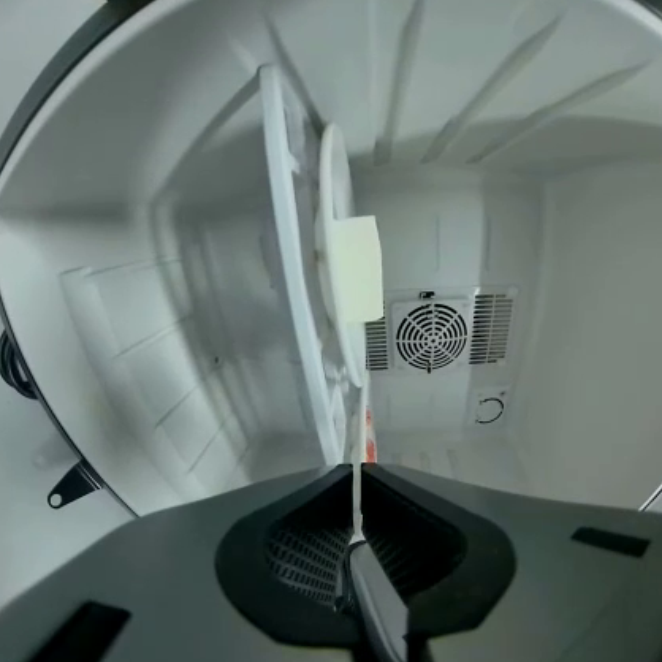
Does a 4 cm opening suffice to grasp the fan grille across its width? No
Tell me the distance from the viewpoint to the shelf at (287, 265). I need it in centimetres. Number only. 8.0
